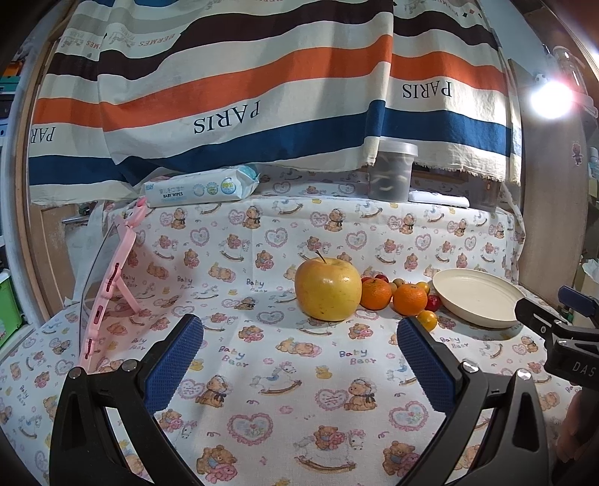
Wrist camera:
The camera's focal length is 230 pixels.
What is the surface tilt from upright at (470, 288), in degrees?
84
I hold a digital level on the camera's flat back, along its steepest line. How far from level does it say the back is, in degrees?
74
